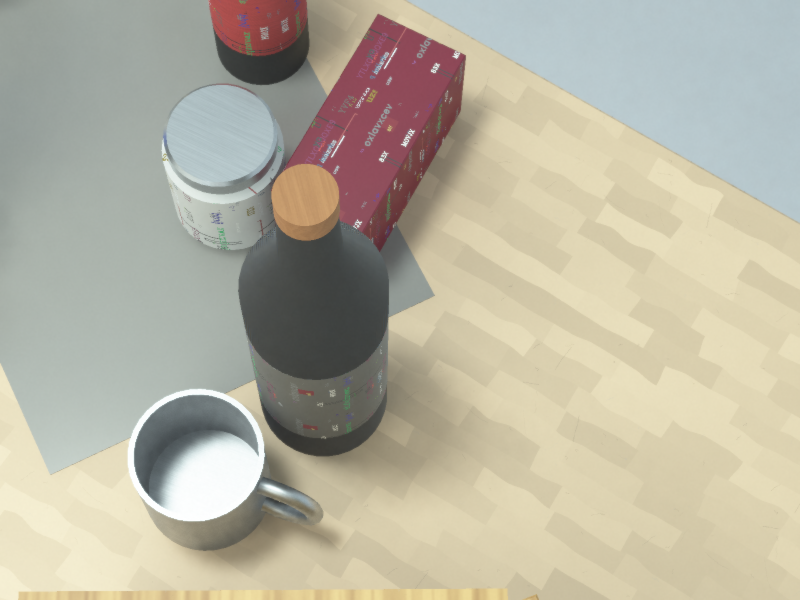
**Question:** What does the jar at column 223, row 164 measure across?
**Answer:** 0.069 m

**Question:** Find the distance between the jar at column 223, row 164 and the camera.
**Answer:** 1.020 m

